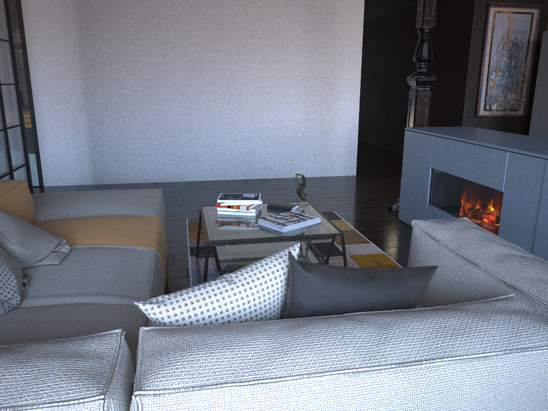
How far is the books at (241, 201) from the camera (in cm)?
306.1
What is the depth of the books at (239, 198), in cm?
305.7
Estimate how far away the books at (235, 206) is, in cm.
304.6
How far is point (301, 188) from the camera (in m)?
3.158
